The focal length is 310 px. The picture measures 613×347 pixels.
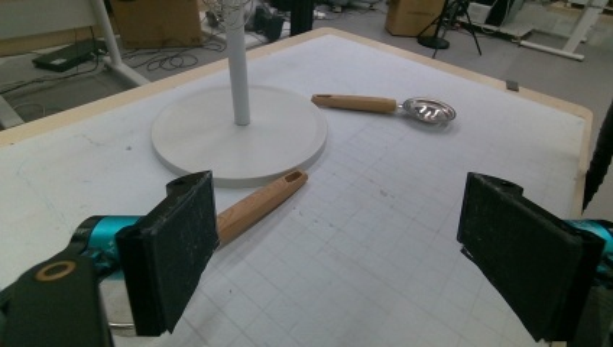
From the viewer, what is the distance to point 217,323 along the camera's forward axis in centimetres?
21.4

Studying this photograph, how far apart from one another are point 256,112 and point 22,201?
25.1 centimetres

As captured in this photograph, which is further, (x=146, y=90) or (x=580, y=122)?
(x=580, y=122)

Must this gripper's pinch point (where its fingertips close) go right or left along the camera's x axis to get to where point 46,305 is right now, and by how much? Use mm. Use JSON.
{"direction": "left", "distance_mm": 50}

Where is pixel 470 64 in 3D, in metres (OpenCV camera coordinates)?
(1.273, -0.847, 2.426)

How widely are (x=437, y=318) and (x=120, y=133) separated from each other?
37.8cm

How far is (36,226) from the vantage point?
26.3 cm

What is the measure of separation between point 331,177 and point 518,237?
265 millimetres

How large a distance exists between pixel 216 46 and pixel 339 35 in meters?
1.780

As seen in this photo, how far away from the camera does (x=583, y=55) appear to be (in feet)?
9.097

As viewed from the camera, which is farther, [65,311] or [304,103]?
[304,103]

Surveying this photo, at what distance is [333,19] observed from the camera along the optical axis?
9.823 feet

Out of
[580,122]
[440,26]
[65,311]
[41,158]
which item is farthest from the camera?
[440,26]

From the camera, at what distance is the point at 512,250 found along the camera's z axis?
0.248ft

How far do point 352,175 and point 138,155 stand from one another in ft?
0.768

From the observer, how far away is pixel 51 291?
0.171 feet

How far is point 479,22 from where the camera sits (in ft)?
9.812

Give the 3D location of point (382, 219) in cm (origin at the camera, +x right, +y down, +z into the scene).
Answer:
(7.2, 4.4, 29.8)

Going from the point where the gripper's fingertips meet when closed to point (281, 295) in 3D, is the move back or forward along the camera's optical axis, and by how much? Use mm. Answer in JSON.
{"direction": "forward", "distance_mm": 120}

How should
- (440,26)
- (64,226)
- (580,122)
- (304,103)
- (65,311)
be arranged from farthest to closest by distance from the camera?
(440,26)
(580,122)
(304,103)
(64,226)
(65,311)

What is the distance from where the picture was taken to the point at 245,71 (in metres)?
0.339

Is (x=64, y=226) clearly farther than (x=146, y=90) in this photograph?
No

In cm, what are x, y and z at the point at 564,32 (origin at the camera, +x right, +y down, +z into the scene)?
(255.3, -139.4, 308.6)

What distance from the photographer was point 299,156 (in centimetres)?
34.2

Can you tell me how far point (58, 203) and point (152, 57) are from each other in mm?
2050

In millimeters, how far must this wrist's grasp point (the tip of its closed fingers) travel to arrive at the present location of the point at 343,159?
252

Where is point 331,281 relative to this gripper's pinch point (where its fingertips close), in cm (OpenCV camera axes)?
(1.0, 7.7, 13.1)
